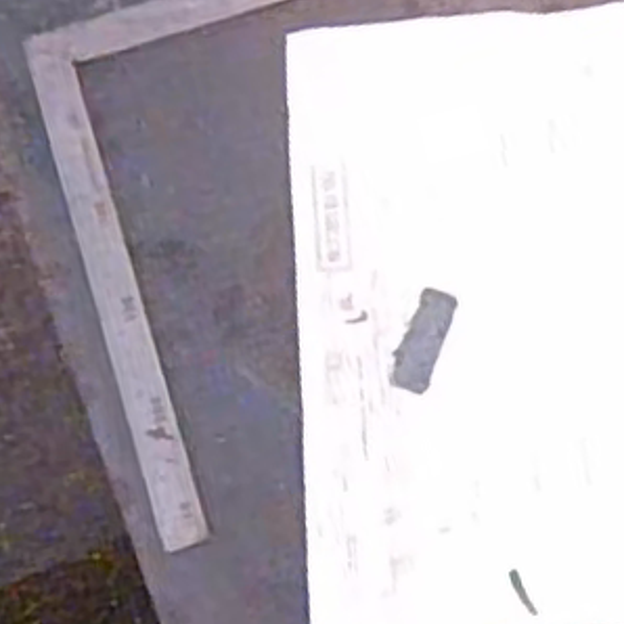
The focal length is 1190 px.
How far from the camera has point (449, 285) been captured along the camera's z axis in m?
0.55

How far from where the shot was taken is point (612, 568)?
0.50 meters

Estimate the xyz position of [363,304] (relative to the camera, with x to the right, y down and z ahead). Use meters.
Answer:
(0.023, -0.003, 0.545)

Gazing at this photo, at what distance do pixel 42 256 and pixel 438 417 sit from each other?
201mm

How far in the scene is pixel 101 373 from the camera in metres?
0.56

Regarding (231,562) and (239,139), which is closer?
(231,562)

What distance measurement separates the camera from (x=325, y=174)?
562mm

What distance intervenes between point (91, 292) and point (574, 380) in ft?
0.74

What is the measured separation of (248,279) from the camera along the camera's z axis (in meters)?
0.57

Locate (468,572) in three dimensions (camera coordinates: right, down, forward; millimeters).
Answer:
(67, 113, 506)

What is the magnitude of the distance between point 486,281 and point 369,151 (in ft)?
0.27

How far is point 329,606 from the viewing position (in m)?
0.51

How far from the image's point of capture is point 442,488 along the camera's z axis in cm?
51.9

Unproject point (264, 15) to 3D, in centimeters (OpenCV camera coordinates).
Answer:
(-2.2, -14.6, 60.1)

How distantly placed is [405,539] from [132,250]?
7.24 inches

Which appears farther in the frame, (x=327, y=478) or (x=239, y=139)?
(x=239, y=139)

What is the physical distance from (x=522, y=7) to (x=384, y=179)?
11.8cm

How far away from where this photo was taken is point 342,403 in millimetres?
534

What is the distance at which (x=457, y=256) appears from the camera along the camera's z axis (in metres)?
0.55

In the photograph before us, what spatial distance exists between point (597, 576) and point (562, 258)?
0.15 metres
